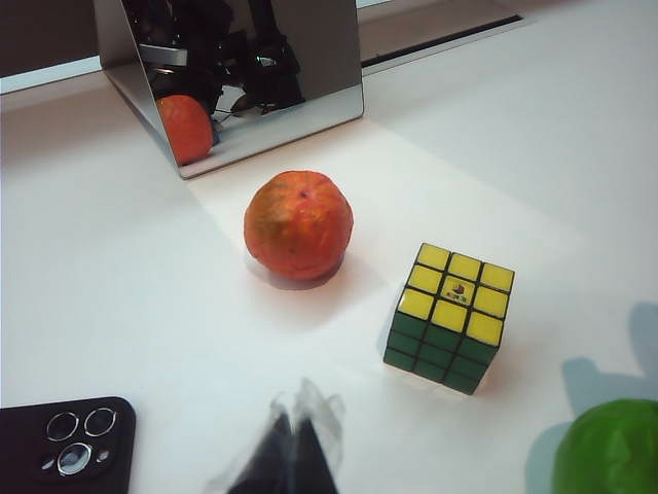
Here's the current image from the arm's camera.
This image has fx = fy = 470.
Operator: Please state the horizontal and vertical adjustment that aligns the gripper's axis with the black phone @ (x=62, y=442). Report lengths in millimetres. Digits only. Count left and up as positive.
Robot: [137, -129]
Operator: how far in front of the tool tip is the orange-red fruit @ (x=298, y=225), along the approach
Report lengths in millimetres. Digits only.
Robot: 194
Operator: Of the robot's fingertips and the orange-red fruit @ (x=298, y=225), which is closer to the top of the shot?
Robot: the orange-red fruit @ (x=298, y=225)
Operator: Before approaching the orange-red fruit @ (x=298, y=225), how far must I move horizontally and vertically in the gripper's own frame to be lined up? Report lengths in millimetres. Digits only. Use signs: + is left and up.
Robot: [17, -48]
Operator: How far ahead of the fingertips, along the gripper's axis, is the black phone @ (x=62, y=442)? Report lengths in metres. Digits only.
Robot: 0.100
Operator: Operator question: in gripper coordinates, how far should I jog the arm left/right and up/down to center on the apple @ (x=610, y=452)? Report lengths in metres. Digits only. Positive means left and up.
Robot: [-0.141, -0.118]
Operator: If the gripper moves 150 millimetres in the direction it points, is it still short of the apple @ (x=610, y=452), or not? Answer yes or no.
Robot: no
